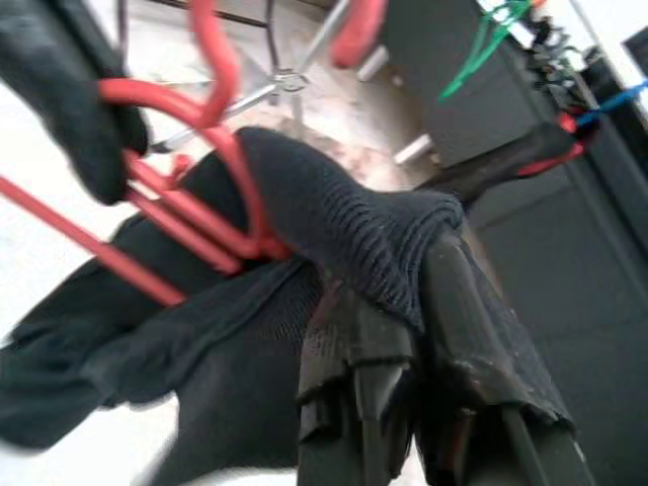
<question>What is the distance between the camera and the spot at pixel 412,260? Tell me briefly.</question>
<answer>It's about 6.3 cm away.</answer>
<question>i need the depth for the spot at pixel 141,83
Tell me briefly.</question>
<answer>The depth is 11.5 cm.</answer>
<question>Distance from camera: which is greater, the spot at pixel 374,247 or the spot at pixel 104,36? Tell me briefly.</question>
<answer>That would be the spot at pixel 104,36.</answer>
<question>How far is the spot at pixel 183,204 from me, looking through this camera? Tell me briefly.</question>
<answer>Approximately 12.9 cm.</answer>
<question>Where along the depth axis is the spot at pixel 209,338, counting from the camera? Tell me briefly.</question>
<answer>Close to 12.2 cm.</answer>
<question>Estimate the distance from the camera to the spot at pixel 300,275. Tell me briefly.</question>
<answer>It's 10.4 cm away.</answer>
